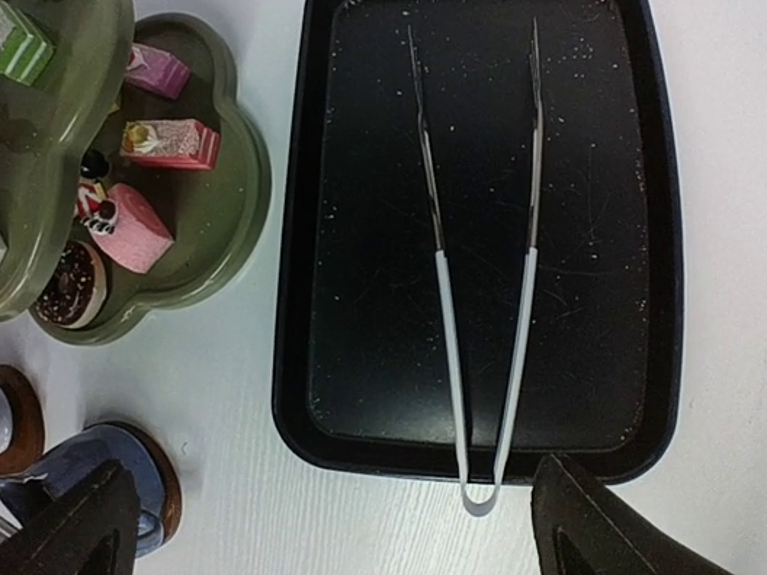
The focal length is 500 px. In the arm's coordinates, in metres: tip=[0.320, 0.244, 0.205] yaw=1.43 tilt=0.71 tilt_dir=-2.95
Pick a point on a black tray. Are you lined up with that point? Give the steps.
Black tray: at (363, 405)
Going straight down, the gripper lands at: (430, 389)
Offset right in the image ~ -0.041 m
Offset up in the image ~ -0.010 m
Image right, in the arm's axes = (cos(yaw), sin(yaw)) = (cos(1.43), sin(1.43)) = (0.140, 0.990)
Image up, in the arm's axes = (-sin(yaw), cos(yaw)) = (-0.990, 0.140)
Move = offset right * image right + offset up * image up = -0.041 * (0.140, 0.990) + (-0.010) * (-0.990, 0.140) = (0.004, -0.042) m
Goal = tip + move = (0.320, 0.244) + (0.004, -0.042) = (0.324, 0.202) m
Distance to move = sqrt(0.004**2 + (-0.042)**2) = 0.042 m
Lined up (within 0.02 m)? 0.042 >= 0.02, so no
